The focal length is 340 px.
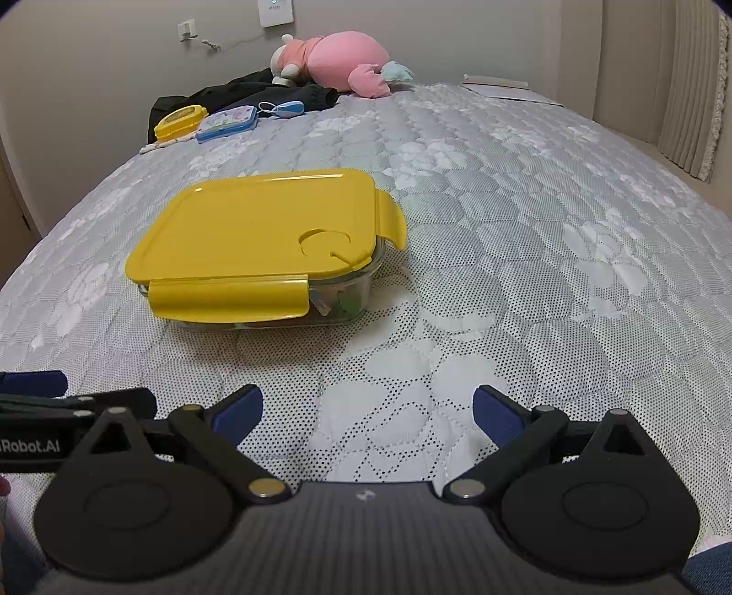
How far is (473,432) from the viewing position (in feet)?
0.58

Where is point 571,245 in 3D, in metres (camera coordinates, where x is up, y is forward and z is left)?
(0.063, 0.298, -0.209)

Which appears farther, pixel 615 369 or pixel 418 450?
pixel 615 369

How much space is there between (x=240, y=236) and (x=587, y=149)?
679 mm

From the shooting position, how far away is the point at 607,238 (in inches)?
11.99

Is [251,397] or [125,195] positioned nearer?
[251,397]

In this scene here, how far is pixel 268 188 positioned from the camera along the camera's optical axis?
271 mm

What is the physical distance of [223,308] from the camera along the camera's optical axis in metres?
0.19

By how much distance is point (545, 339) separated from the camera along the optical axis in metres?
0.22

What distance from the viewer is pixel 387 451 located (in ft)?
0.57

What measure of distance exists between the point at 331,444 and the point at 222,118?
79.8 centimetres

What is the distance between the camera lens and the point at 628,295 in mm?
243

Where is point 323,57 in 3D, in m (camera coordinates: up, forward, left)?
(0.754, 0.821, 0.127)

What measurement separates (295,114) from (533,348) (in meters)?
0.76

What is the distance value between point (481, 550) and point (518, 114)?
0.94m

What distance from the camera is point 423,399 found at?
0.640 feet

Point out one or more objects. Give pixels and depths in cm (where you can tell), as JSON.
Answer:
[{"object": "yellow lid", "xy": [261, 229], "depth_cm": 23.1}, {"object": "blue tag", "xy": [288, 108], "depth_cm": 70.4}, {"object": "pink plush toy", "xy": [338, 62], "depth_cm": 81.6}, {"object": "blue case", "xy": [226, 121], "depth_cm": 66.6}, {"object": "glass", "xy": [343, 304]}, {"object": "small yellow box", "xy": [179, 121], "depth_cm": 70.9}]

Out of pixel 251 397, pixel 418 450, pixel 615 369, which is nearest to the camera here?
pixel 251 397
